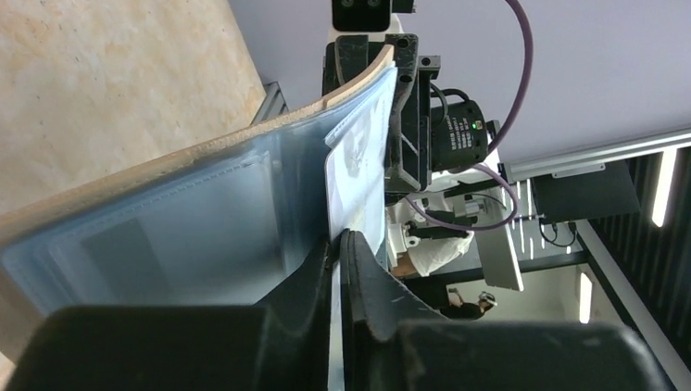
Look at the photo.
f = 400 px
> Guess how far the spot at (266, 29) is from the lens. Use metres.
0.684 metres.
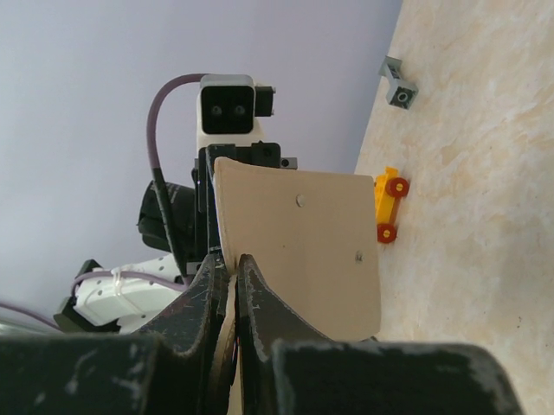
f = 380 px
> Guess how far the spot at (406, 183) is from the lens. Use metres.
0.517 metres.
